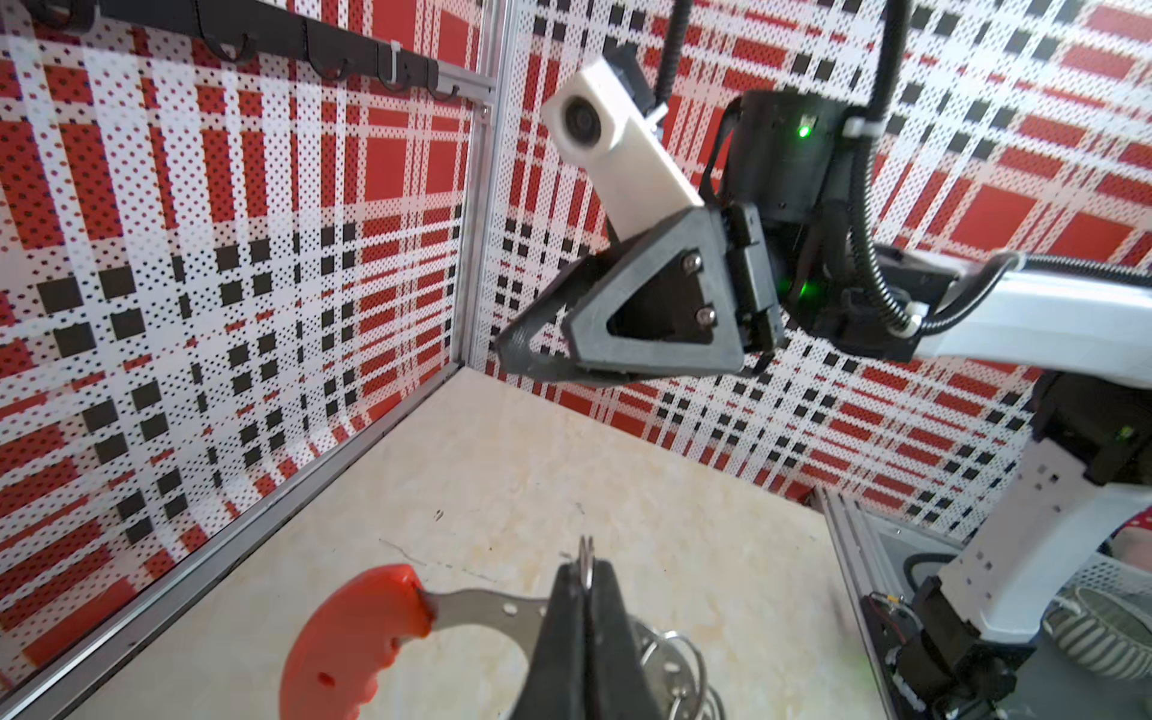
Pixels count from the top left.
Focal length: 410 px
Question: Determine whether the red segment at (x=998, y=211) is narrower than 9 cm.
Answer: yep

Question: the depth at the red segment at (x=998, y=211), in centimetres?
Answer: about 53.6 cm

